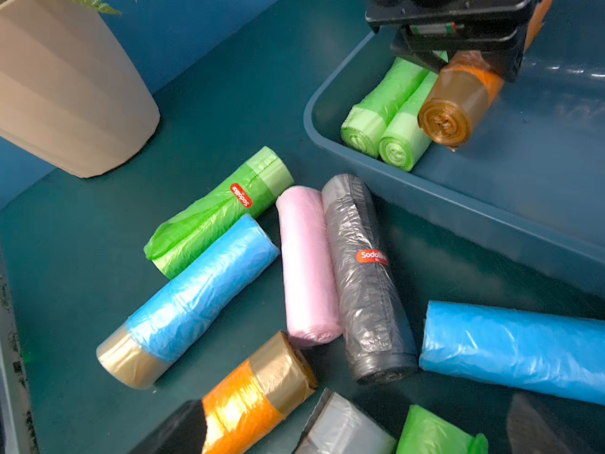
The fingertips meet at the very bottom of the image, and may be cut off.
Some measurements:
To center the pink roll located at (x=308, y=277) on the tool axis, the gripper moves 33 mm to the left and 40 mm down.
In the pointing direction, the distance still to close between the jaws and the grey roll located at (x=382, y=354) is 84 mm.
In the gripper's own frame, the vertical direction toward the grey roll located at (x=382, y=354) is down.
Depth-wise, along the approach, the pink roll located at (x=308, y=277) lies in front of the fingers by 145 mm.
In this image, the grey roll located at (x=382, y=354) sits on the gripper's right.
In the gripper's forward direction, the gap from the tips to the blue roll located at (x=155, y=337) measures 126 mm.
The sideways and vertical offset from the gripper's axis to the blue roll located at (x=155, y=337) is 154 mm to the left and 80 mm down.
